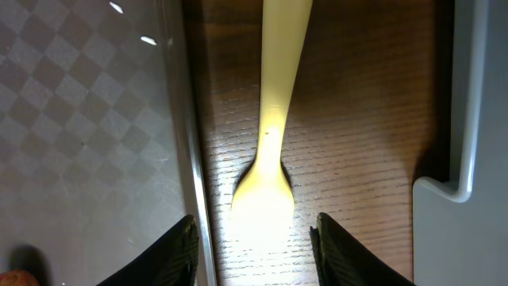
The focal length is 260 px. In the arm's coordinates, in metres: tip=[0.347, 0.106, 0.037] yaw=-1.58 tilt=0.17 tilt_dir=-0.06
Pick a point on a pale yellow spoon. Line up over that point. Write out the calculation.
Pale yellow spoon: pixel (263, 202)
Where the gripper would land: (251, 184)
Gap right in the picture ~ 0.007 m
Gap up in the picture ~ -0.011 m
Picture right, in the arm's axes = (cos(yaw), sin(yaw)) = (cos(-1.58), sin(-1.58)) = (-0.009, -1.000)
Picture up, in the arm's axes = (-sin(yaw), cos(yaw)) = (1.000, -0.009)
Move = gap right * picture right + gap up * picture up = 0.007 * (-0.009, -1.000) + (-0.011) * (1.000, -0.009) = (-0.011, -0.007) m
New position = tip + move = (0.347, 0.106) + (-0.011, -0.007) = (0.336, 0.099) m
Length of the move = sqrt((-0.011)**2 + (-0.007)**2) = 0.013 m
Already lined up (within 0.02 m)? 0.013 < 0.02, so yes
